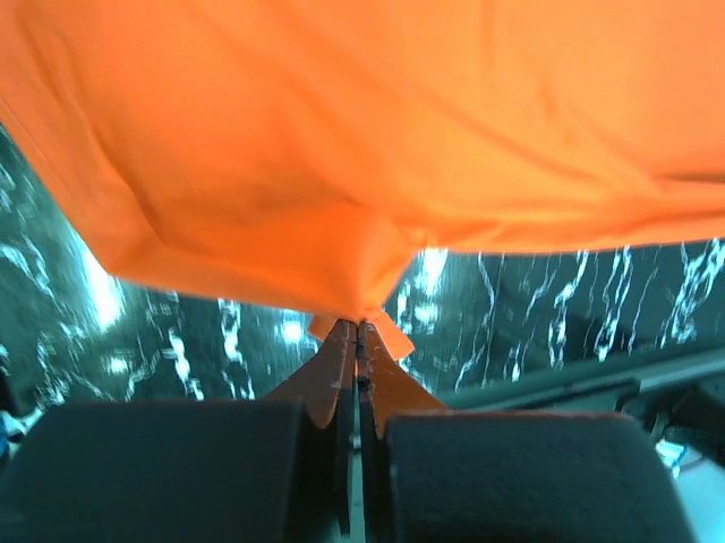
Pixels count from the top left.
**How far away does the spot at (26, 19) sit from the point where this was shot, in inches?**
7.8 in

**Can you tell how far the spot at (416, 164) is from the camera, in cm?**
27.8 cm

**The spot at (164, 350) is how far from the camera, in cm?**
28.0 cm

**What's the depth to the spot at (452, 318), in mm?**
352 mm

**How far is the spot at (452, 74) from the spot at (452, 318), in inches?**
7.1 in

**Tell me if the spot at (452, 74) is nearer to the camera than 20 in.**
Yep

